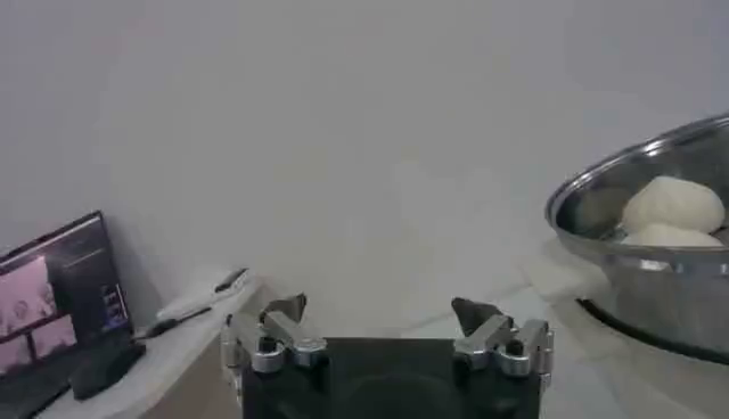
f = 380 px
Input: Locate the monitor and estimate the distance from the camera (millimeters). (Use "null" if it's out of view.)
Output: (57,301), 763 mm
